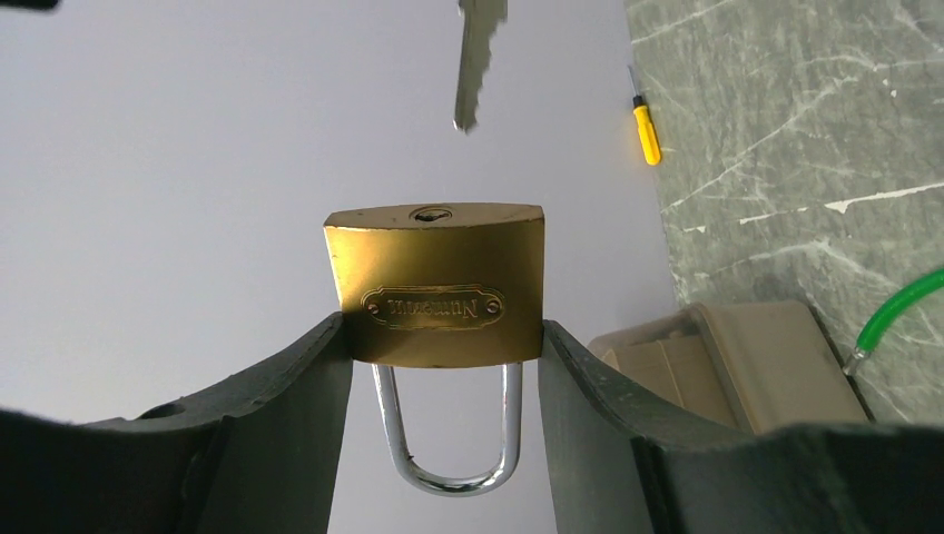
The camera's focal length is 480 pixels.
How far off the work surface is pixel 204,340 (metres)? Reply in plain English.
Pixel 204,340 is 0.628 m above the work surface.

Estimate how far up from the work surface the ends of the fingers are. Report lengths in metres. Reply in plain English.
To bring its tips level with the work surface, the hand must descend 0.343 m.

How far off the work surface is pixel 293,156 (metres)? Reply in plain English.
Relative to the work surface, the height of pixel 293,156 is 0.483 m.

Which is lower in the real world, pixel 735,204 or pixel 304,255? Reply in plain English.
Of pixel 735,204 and pixel 304,255, pixel 735,204 is lower.

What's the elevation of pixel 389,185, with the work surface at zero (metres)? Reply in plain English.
Measured up from the work surface, pixel 389,185 is at 0.368 m.

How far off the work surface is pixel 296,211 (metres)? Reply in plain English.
Pixel 296,211 is 0.490 m above the work surface.

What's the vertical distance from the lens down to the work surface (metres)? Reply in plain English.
The lens's height over the work surface is 0.350 m.

